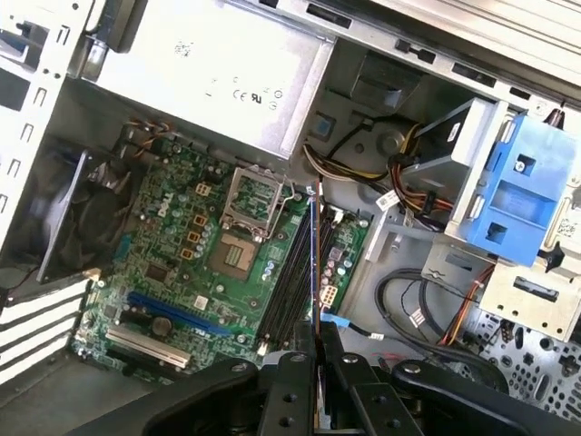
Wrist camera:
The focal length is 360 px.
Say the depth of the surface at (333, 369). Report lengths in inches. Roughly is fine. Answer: 4 inches.
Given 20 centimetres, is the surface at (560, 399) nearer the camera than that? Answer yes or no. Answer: No.
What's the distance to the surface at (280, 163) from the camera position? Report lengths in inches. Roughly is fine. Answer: 10 inches.
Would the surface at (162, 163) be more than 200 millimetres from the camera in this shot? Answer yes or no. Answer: Yes.
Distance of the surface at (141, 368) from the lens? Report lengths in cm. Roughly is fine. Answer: 37 centimetres.
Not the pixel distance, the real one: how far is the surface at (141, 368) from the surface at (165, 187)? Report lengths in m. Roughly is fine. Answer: 0.19 metres.
